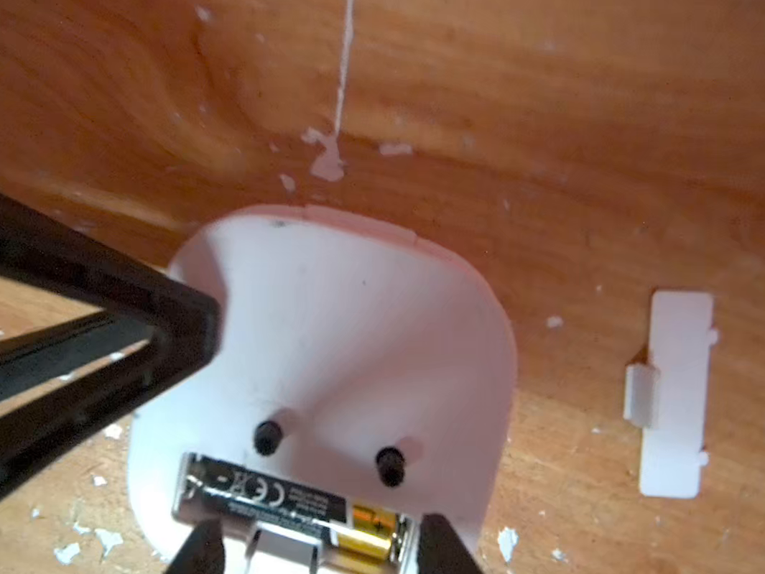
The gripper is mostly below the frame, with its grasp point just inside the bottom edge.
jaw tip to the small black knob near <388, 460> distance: 1 inch
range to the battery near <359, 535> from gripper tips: 1 inch
